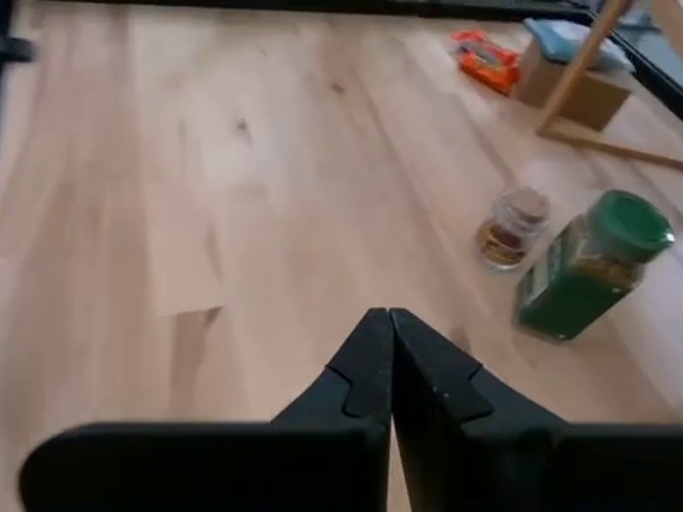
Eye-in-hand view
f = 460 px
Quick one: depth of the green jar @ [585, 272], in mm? Roughly 268 mm.
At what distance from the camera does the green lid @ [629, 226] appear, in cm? Roughly 25.1 cm.
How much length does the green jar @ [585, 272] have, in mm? Roughly 109 mm.
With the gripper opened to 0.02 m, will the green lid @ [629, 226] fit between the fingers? No.
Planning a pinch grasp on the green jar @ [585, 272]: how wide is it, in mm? Roughly 50 mm.
